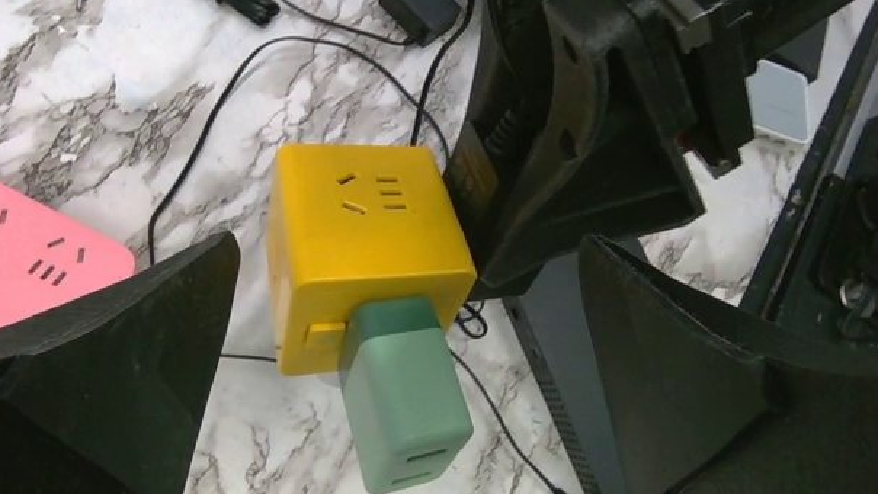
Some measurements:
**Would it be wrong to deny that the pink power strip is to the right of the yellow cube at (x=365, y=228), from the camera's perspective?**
No

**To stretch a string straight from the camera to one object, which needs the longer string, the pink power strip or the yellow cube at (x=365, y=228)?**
The pink power strip

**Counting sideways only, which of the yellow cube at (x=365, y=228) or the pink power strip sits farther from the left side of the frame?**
The yellow cube

